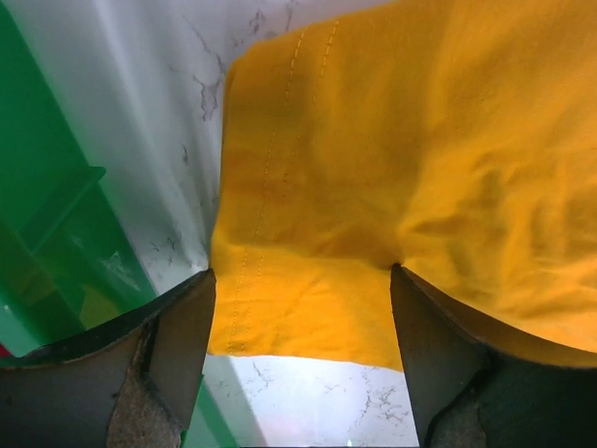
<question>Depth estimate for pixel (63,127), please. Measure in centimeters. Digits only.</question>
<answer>11.6</answer>
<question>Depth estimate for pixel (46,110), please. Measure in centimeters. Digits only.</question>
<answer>10.9</answer>
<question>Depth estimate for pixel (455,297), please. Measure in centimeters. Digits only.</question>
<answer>15.4</answer>
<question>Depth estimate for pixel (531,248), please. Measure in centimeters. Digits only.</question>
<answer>13.5</answer>
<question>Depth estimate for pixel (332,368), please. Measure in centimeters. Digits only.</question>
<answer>21.1</answer>
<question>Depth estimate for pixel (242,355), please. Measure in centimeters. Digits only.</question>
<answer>19.7</answer>
